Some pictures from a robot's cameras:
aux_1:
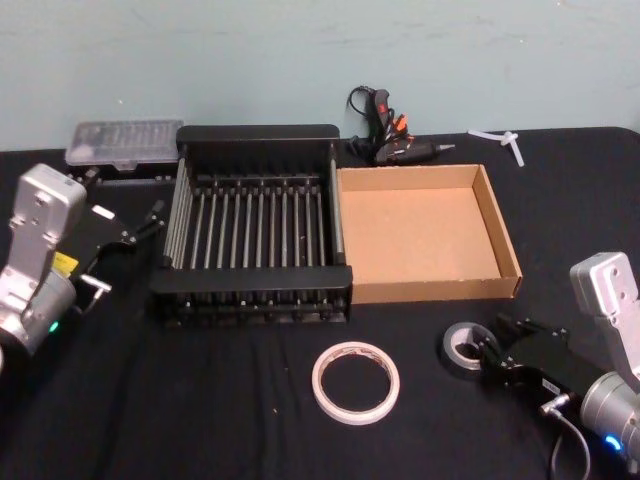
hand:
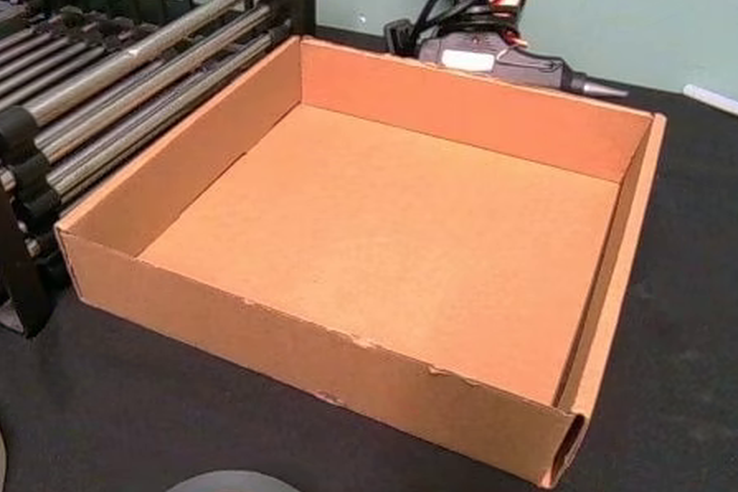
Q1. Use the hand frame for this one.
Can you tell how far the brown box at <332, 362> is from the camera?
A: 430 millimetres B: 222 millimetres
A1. B

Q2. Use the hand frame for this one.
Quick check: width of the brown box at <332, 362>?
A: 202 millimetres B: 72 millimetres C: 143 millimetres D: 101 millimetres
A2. A

